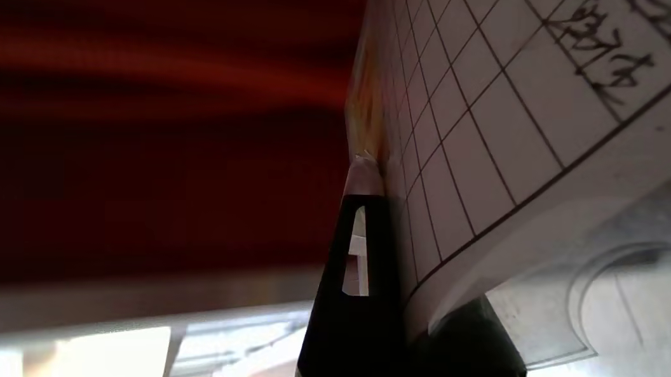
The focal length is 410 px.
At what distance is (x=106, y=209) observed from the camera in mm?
231

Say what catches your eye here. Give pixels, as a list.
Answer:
- gridded card [513,82]

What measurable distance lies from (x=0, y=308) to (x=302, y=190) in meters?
0.163

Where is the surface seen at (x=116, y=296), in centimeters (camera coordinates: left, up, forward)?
(11.1, -5.5, 21.6)

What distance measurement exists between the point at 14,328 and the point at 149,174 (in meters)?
0.096

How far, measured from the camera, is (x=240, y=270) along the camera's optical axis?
24.6cm

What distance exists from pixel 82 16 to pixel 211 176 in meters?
0.104

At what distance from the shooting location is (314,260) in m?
0.261

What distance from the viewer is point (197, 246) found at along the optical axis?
9.52 inches

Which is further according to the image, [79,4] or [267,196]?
[267,196]

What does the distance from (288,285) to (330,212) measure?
0.054 meters

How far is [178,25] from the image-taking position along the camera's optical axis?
0.207 metres

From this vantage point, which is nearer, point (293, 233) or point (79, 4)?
point (79, 4)

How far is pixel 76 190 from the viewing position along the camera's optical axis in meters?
0.228

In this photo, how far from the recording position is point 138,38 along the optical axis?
20.3 cm

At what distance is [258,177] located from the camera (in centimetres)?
26.6

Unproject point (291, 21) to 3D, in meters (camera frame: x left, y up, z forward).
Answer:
(0.023, 0.090, 0.225)
